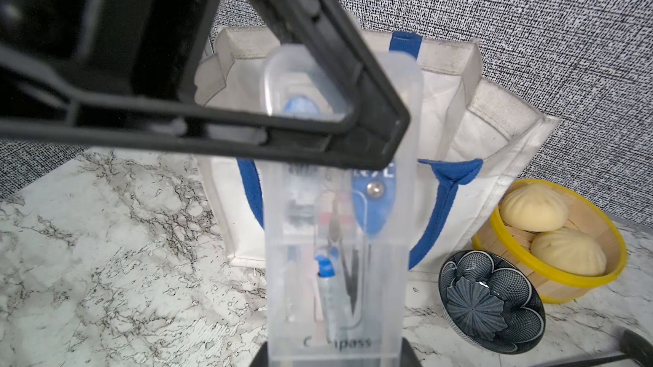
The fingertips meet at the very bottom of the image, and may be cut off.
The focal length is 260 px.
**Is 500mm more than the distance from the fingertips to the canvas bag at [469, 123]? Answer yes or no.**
Yes.

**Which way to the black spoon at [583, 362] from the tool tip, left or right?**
Right.

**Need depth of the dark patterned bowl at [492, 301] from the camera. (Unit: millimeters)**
Approx. 333mm.

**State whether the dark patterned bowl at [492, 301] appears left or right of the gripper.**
Right.

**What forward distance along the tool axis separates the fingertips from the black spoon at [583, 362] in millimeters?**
Approx. 141mm.

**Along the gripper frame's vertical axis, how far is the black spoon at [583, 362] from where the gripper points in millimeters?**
Down 199mm.

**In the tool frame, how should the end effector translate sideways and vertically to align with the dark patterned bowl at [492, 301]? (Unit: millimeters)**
Right 209mm / down 156mm.

